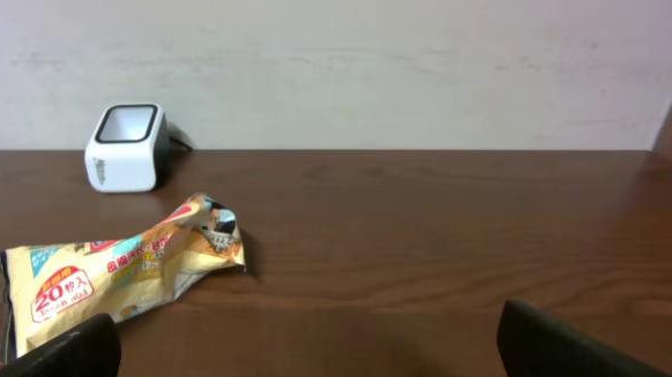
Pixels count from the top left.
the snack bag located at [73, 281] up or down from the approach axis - down
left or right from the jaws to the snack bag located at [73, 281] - left
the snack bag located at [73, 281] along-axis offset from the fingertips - 13.5 cm
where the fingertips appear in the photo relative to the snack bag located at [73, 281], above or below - below
